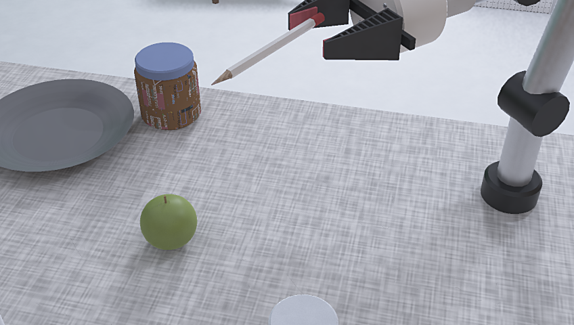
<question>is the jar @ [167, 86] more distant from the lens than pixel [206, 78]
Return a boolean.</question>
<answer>false</answer>
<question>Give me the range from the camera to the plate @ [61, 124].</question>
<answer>39.3in</answer>
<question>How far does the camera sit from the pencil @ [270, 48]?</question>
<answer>22.6in</answer>
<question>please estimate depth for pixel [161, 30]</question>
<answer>104.9in</answer>
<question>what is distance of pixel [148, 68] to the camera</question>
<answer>36.8in</answer>
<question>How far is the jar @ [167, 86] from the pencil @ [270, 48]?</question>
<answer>15.5in</answer>
